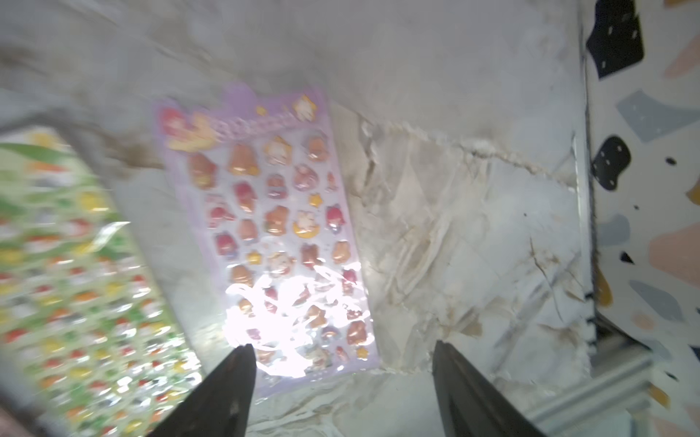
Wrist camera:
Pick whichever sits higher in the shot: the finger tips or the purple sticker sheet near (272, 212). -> the purple sticker sheet near (272, 212)
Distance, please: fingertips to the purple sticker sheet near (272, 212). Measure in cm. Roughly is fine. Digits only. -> 9
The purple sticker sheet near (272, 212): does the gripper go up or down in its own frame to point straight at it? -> up
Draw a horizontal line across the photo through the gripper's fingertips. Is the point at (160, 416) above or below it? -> below
